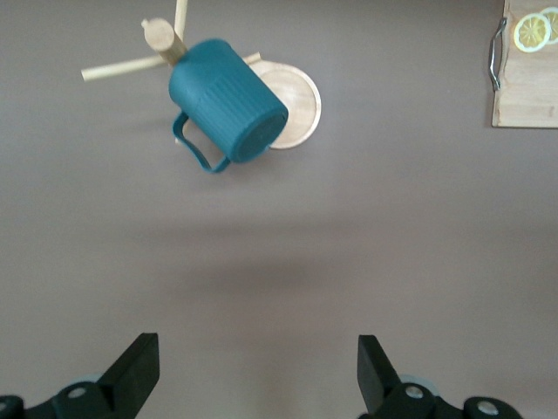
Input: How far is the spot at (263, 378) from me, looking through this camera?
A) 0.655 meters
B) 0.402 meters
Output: A)
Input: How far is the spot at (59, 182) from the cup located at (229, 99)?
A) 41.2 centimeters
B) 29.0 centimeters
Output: A)
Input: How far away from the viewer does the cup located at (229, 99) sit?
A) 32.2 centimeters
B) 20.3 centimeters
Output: A)
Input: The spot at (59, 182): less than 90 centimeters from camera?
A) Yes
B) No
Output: A)
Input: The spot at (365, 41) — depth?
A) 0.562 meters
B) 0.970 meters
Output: A)
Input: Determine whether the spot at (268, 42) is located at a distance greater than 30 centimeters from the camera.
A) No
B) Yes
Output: B)
